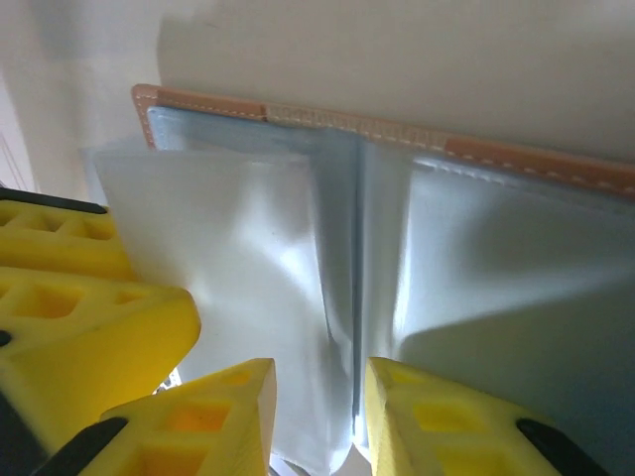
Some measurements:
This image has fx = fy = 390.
closest between the point at (299,431) and the point at (499,375): point at (499,375)
camera-to-point at (21,367) distance (inches): 2.6
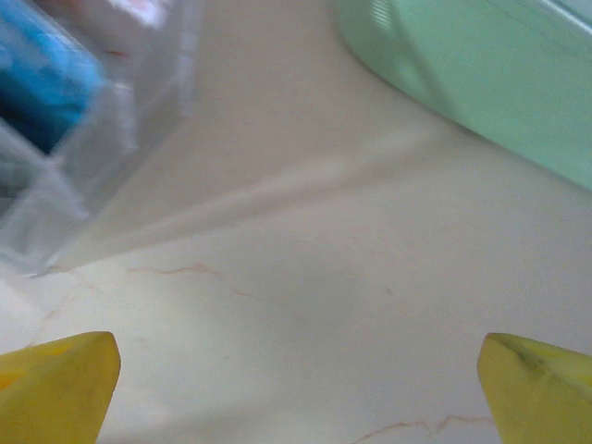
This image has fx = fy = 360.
closest between the point at (160,413) and the point at (587,228): point at (160,413)
camera-to-point at (339,46) distance (inches): 6.5
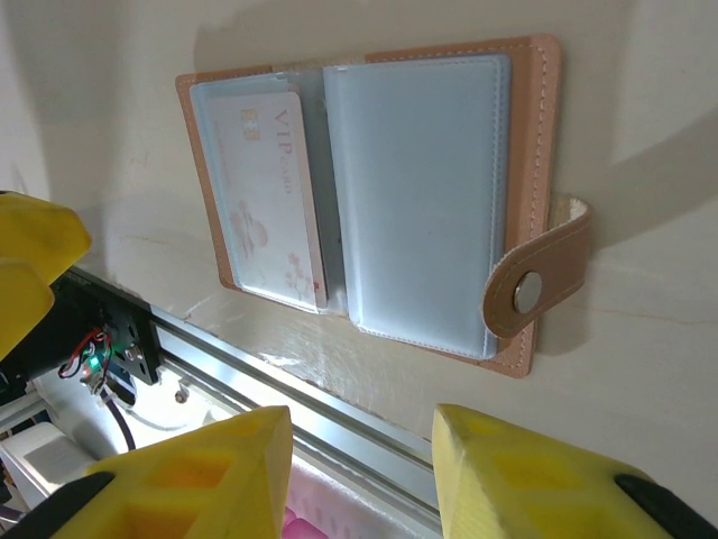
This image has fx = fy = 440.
closest between the point at (512,256) and the point at (608,210): point at (512,256)
camera-to-point at (553,224) distance (inches): 4.8
